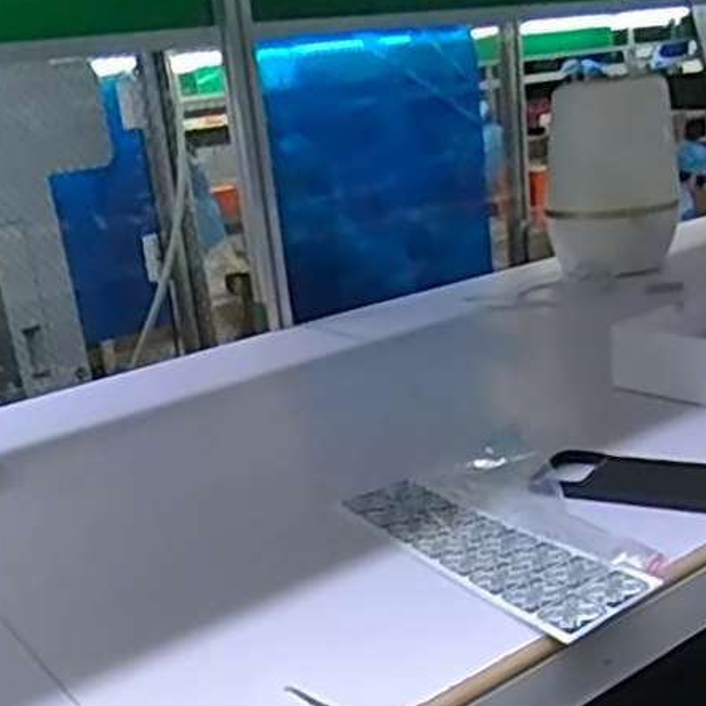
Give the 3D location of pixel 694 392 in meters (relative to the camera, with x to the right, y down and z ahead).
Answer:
(0.355, 0.043, 1.030)

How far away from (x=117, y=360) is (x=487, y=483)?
1.637m

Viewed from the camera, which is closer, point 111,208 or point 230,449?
point 230,449

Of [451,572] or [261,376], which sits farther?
[261,376]

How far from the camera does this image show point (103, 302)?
7.485ft

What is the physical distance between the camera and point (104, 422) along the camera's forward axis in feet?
3.819

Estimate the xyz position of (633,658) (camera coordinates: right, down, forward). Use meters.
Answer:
(0.191, 0.209, 0.658)

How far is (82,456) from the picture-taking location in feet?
3.566

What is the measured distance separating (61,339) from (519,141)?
119.5cm

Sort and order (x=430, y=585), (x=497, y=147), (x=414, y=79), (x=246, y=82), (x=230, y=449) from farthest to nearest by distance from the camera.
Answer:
(x=497, y=147)
(x=414, y=79)
(x=246, y=82)
(x=230, y=449)
(x=430, y=585)

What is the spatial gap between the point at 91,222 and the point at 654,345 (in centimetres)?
153.2

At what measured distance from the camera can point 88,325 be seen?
7.533ft

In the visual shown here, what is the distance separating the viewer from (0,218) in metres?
2.215

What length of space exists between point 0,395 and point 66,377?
0.732ft

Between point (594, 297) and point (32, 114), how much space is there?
1.284 meters

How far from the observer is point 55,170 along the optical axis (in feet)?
7.292

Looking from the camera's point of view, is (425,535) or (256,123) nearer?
(425,535)

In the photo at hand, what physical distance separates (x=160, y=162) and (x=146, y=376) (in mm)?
715

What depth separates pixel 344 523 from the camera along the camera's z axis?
838 mm

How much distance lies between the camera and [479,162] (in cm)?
233.8

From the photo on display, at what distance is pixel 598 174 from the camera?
5.837 ft

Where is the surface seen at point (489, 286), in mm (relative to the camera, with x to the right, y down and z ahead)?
(267, -125, 1958)

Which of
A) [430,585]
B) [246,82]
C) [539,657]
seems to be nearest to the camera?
[539,657]
